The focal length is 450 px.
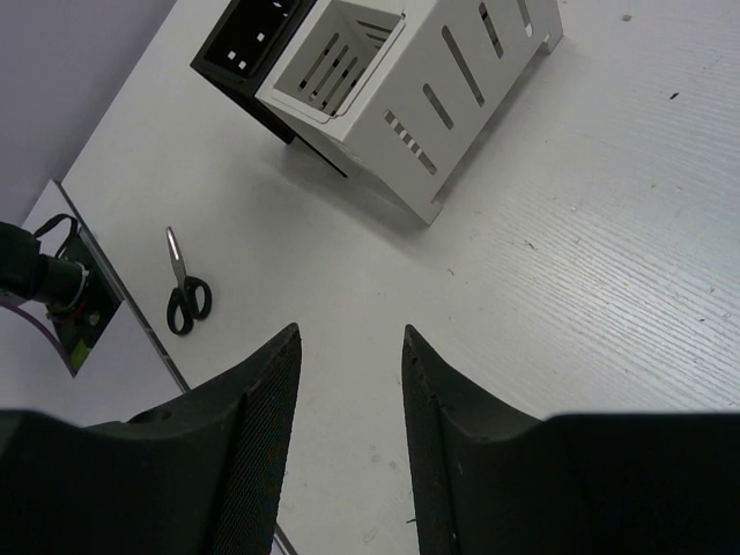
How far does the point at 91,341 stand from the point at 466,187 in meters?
0.509

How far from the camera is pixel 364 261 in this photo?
39.7 cm

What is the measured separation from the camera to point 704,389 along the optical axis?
0.251m

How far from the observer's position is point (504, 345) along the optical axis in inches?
12.39

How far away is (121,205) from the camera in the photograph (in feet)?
2.125

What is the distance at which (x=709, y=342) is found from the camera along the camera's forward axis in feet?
0.839

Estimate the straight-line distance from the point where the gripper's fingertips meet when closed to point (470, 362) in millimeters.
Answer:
195

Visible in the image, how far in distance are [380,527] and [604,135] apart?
323mm

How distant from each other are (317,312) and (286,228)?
0.104 m

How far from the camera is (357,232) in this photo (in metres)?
0.410

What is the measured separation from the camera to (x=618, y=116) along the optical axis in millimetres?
319

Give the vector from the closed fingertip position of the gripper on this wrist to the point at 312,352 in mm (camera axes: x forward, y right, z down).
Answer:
(248, -44, 43)

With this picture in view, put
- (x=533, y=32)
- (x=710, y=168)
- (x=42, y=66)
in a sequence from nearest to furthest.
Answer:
(x=710, y=168), (x=533, y=32), (x=42, y=66)

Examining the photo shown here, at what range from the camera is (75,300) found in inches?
23.47

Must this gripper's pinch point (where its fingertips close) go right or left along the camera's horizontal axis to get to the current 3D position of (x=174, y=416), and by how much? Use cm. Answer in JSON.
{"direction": "left", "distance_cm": 2.6}

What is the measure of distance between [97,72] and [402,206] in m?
0.682

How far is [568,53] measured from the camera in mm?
354

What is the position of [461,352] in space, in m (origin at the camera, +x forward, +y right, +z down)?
(0.329, 0.066, 0.049)

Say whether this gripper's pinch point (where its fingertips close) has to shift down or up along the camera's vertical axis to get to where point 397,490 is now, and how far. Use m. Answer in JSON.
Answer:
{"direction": "down", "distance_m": 0.132}

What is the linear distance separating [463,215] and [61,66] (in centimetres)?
74.7

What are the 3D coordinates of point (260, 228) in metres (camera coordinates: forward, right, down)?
(0.478, -0.116, -0.059)

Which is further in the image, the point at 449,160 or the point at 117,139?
the point at 117,139

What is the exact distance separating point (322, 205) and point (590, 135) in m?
0.240

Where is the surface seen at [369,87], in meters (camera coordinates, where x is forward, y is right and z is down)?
(0.270, -0.001, -0.118)

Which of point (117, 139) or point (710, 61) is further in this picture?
point (117, 139)

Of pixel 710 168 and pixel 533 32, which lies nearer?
pixel 710 168

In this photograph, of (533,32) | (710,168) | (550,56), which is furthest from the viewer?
(550,56)
